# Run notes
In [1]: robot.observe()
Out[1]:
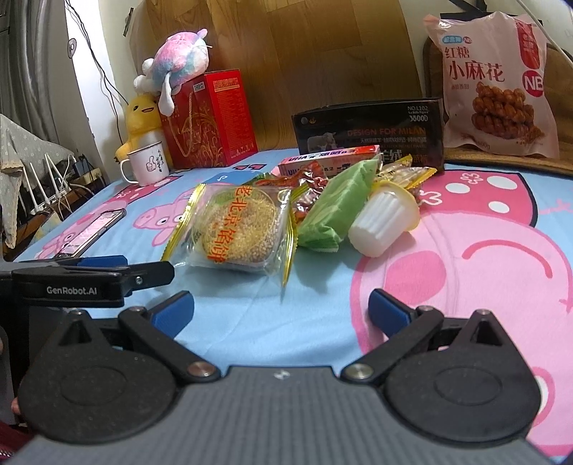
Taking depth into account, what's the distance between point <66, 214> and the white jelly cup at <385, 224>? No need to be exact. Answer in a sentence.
Going straight from point <66, 214> to the white jelly cup at <385, 224> covers 89 cm.
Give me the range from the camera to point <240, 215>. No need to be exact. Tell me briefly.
The z-distance from the camera to point <240, 215> is 20 cm.
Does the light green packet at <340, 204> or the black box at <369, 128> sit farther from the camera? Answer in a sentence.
Of the pair the light green packet at <340, 204> and the black box at <369, 128>, the one farther out is the black box.
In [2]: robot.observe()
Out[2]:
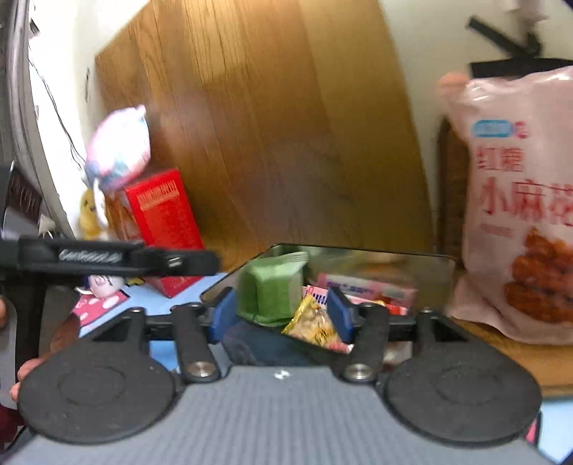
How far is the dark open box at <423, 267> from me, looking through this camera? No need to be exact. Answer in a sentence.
From where the picture was taken, the dark open box at <423, 267> is about 21 cm away.
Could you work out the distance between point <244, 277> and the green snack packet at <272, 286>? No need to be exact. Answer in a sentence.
The distance separating point <244, 277> and the green snack packet at <272, 286> is roughly 3 cm.
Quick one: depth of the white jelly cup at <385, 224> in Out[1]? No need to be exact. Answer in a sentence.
The white jelly cup at <385, 224> in Out[1] lies at roughly 17 cm from the camera.
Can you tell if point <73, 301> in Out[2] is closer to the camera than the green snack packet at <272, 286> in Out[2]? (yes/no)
Yes
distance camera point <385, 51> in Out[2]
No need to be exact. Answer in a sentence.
The range from the camera to point <385, 51> in Out[2] is 20 cm.
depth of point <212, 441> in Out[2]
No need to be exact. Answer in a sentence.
The z-distance from the camera to point <212, 441> in Out[2] is 3 cm.
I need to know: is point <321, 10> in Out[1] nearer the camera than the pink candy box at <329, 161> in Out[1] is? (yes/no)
No
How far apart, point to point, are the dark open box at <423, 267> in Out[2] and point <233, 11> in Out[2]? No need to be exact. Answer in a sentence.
Taking depth into account, the dark open box at <423, 267> in Out[2] and point <233, 11> in Out[2] are 37 cm apart.
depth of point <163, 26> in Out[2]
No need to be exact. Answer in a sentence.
The distance from the camera to point <163, 26> in Out[2] comes out to 32 cm.
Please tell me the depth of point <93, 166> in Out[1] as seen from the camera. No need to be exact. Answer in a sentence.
The estimated depth of point <93, 166> in Out[1] from the camera is 75 cm.
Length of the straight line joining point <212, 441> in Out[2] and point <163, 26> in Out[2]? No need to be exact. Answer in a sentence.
Point <212, 441> in Out[2] and point <163, 26> in Out[2] are 51 cm apart.
